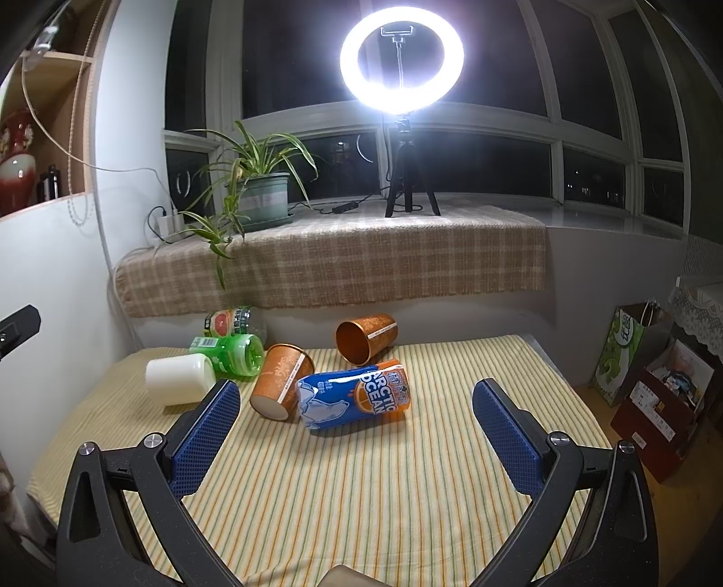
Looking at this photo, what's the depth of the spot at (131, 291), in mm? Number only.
487

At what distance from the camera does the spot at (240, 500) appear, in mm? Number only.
209

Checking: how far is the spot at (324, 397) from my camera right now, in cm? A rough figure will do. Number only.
28

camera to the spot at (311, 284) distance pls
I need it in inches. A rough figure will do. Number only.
18

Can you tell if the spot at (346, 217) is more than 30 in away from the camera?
No.

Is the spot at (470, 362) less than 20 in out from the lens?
Yes.

